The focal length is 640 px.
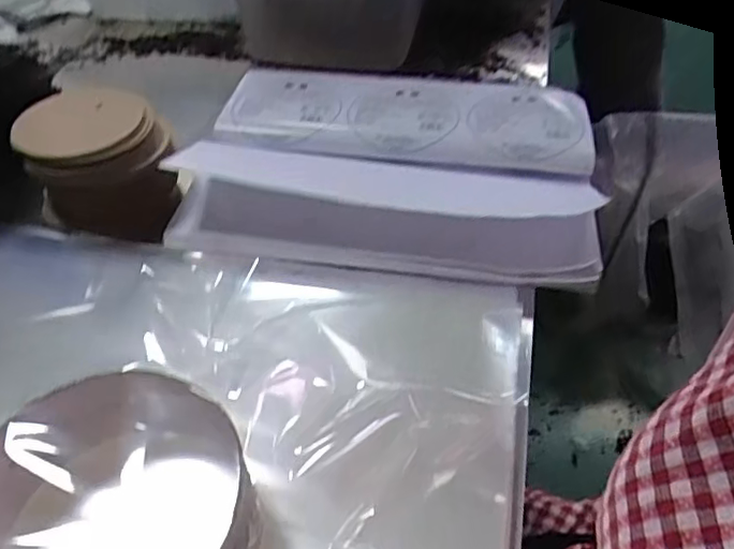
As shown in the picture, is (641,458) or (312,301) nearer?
(641,458)

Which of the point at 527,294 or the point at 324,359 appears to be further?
the point at 527,294

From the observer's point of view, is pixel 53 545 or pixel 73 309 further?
pixel 73 309

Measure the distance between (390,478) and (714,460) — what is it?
11.24 inches

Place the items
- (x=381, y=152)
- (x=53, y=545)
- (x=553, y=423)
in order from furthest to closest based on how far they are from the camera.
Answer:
(x=553, y=423) > (x=381, y=152) > (x=53, y=545)

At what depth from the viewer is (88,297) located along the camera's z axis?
63.8cm

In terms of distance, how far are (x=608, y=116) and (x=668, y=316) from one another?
0.437m

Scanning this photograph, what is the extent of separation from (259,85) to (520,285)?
0.463 meters

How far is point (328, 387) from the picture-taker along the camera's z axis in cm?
53.2

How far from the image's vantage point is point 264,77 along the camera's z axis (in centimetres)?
89.4

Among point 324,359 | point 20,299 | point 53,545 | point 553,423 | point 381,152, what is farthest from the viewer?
point 553,423

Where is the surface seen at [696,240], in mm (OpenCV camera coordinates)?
(633, -65, 1224)

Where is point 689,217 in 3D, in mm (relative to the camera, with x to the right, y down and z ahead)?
(632, -113, 1251)

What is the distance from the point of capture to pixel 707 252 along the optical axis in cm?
120.7

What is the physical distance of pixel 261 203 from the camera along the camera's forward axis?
0.678 metres

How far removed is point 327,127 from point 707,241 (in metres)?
0.814

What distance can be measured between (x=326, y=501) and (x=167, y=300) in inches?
10.53

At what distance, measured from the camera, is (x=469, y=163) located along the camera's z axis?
780 mm

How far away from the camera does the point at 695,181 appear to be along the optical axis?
1.318 m

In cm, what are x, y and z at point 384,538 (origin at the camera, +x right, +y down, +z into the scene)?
(1.3, 19.6, 47.4)

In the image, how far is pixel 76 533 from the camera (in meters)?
0.469

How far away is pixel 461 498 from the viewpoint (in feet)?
1.645

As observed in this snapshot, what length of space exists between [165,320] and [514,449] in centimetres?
34.8
